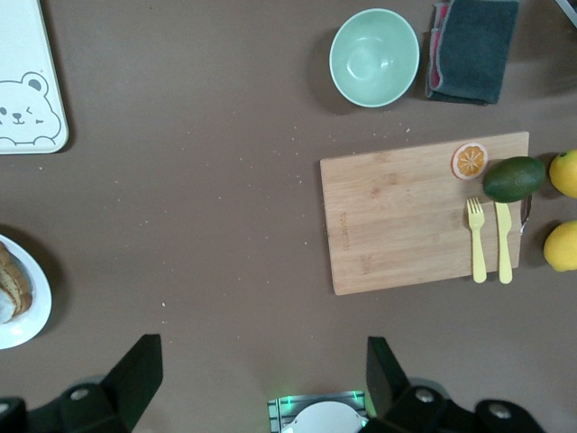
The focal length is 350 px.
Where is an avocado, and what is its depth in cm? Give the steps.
Location: (514, 178)
Edges: (509, 158), (519, 199)
Size in the image = sqrt((519 - 509)**2 + (199 - 158)**2) = 42 px
Real size ~ 6.2 cm
Depth = focal length * real size / size in the image = 350 * 6.2 / 42 = 51.7 cm
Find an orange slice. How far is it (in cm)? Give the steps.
Location: (470, 160)
Edges: (470, 143), (470, 179)
Size in the image = 179 - 143 = 36 px
Real size ~ 5.5 cm
Depth = focal length * real size / size in the image = 350 * 5.5 / 36 = 53.5 cm
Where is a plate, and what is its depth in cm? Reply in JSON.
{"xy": [16, 331], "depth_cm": 58.6}
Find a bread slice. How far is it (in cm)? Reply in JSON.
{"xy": [14, 289], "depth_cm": 55.8}
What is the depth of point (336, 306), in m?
0.631
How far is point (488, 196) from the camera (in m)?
0.538
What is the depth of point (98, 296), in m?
0.602
